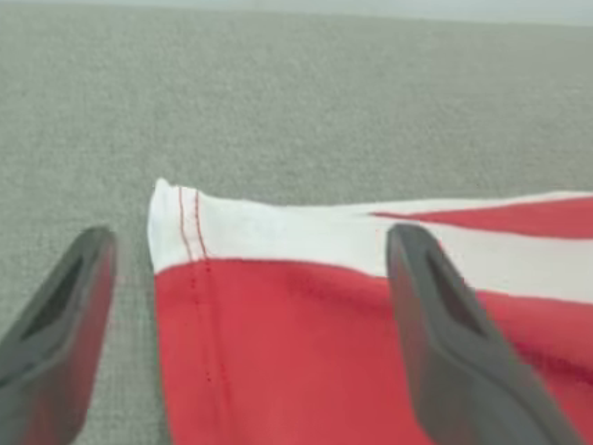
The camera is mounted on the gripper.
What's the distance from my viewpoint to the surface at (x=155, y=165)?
approx. 27.6 cm
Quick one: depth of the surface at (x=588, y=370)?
approx. 22.5 cm
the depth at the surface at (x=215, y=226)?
approx. 24.3 cm
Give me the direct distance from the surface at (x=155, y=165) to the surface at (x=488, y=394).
approx. 21.6 cm
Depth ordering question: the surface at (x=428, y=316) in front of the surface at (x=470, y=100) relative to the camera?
yes
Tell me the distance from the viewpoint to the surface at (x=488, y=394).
approx. 8.0 cm
